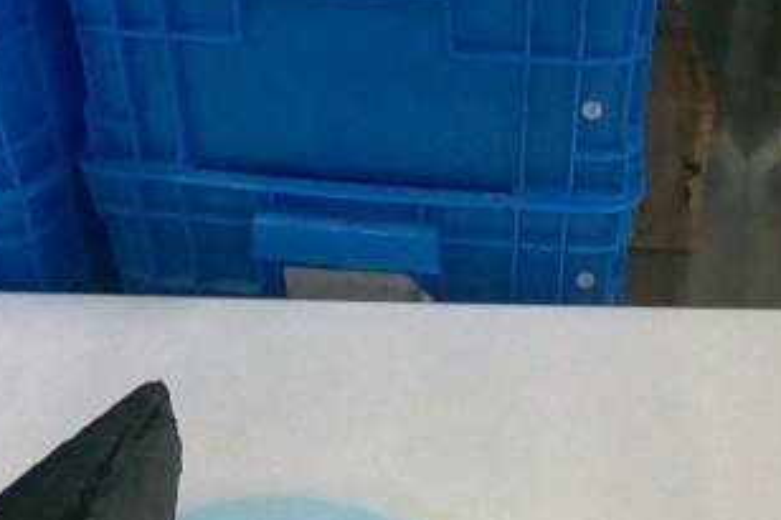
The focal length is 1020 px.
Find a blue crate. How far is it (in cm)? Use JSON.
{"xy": [193, 234], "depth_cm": 57.5}
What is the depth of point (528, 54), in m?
0.51
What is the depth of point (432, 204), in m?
0.55
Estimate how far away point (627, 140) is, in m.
0.54
